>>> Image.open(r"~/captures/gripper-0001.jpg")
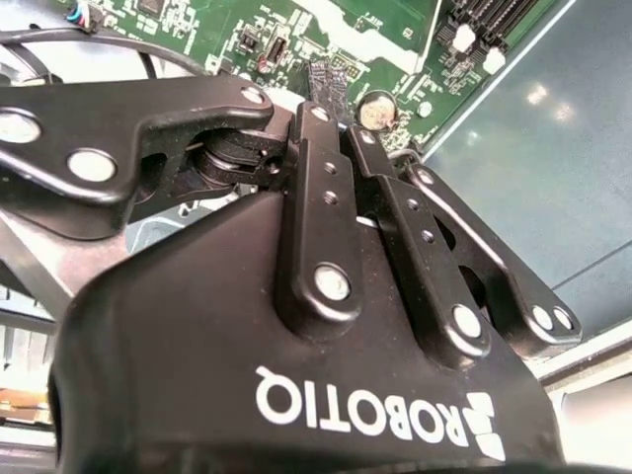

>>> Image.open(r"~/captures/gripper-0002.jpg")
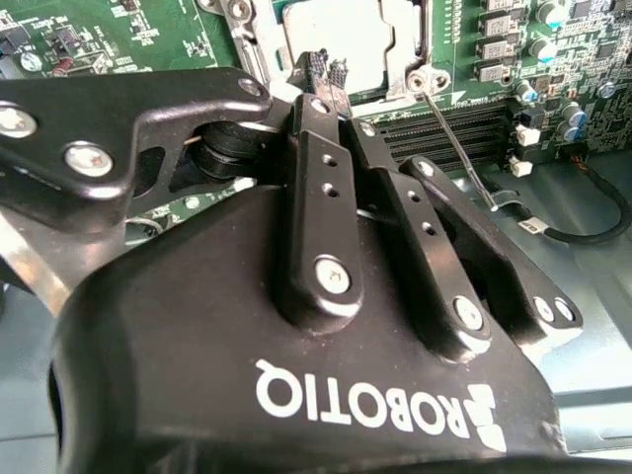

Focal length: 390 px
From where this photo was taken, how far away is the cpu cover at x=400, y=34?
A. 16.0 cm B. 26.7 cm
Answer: A
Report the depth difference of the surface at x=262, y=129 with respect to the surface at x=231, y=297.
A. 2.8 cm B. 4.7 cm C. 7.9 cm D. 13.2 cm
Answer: B
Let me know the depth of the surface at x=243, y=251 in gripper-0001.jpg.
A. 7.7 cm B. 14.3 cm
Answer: A
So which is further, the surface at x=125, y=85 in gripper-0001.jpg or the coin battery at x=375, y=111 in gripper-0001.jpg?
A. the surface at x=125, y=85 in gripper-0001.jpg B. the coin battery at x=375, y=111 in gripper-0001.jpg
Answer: B
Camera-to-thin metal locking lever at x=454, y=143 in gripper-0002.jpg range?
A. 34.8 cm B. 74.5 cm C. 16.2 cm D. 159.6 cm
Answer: C
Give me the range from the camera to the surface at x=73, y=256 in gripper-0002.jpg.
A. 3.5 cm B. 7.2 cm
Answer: B
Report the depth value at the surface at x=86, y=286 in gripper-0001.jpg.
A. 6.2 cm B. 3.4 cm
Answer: A
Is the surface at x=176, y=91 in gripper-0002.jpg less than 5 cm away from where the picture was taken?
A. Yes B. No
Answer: B
